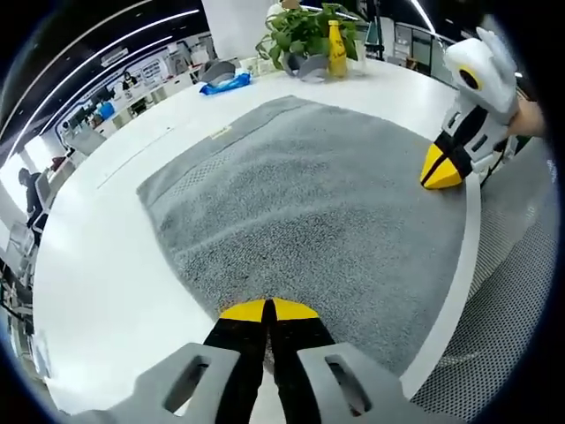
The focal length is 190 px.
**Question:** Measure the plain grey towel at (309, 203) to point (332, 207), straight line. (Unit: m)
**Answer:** approx. 0.021m

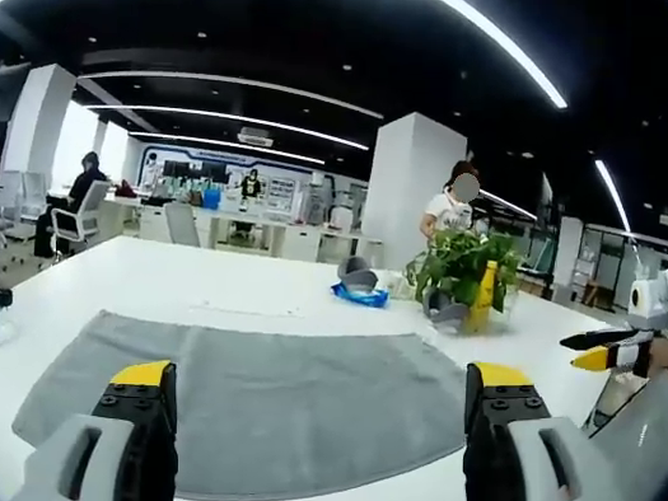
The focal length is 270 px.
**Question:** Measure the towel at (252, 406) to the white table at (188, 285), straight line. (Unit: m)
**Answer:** approx. 0.453m

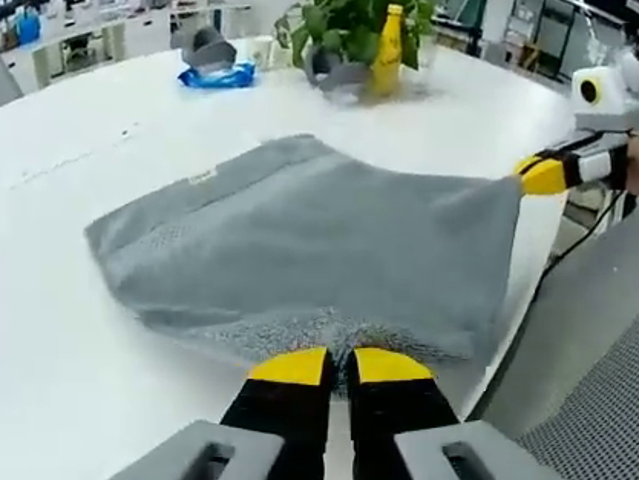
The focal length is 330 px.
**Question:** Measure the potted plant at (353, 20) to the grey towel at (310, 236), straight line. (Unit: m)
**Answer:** approx. 0.524m

